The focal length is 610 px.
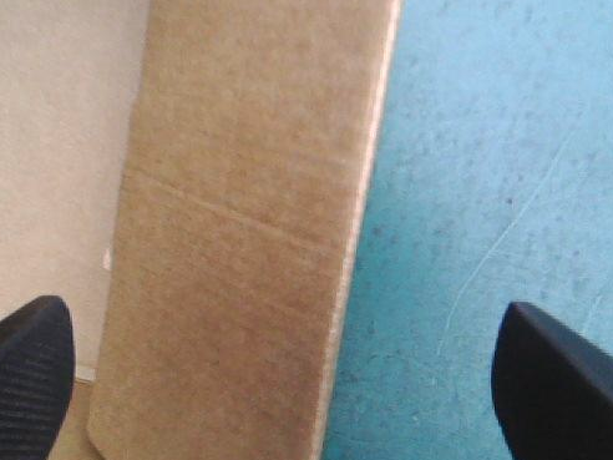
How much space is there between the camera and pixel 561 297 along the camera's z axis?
245mm

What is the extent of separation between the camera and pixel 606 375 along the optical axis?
9.5cm

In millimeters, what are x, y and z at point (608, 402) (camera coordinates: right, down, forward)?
(41, 23, 89)

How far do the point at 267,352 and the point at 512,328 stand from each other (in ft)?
0.207

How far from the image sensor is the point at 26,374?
0.333ft

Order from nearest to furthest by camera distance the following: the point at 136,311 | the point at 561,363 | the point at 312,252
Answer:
the point at 561,363 → the point at 312,252 → the point at 136,311

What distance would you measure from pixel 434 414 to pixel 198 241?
0.434ft

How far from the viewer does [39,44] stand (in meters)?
0.247

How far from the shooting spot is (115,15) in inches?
9.57

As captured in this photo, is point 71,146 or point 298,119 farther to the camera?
point 71,146

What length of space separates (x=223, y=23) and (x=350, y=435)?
17.1 centimetres

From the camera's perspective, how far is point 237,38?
0.161m

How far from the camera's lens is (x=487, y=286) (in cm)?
24.7

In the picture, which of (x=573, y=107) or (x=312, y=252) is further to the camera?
(x=573, y=107)

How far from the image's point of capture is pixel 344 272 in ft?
0.458

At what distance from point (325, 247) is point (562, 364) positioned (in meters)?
0.057

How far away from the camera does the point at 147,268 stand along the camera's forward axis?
0.637ft

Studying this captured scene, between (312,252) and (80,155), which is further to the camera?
(80,155)

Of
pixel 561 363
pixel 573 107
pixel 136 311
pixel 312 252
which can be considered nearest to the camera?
pixel 561 363

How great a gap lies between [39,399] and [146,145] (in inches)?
4.07

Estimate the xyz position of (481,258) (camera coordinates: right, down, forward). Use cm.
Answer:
(6.8, 1.1, 24.6)

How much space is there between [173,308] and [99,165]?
0.096 m

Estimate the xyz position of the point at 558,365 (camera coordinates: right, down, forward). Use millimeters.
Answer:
(39, 21, 101)
